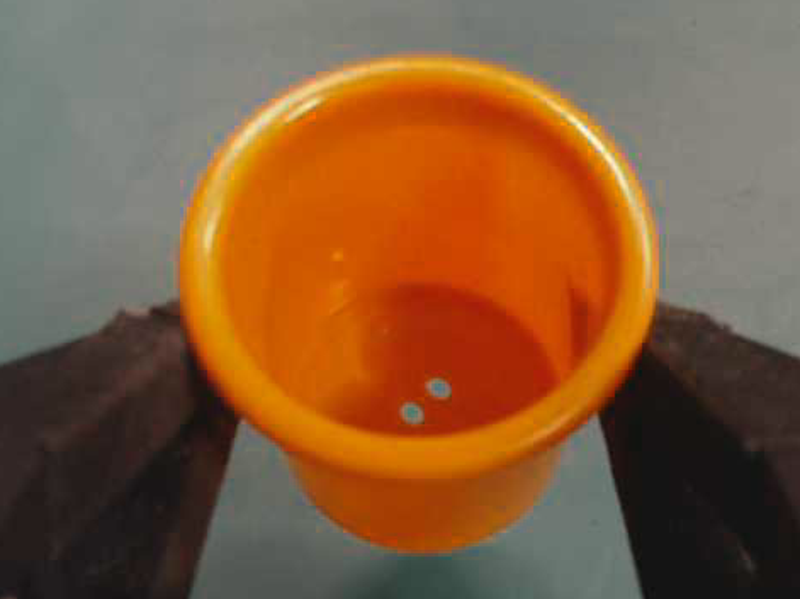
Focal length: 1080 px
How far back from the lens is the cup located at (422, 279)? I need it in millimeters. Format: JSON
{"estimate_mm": 159}

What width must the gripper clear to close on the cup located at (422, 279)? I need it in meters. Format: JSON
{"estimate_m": 0.052}

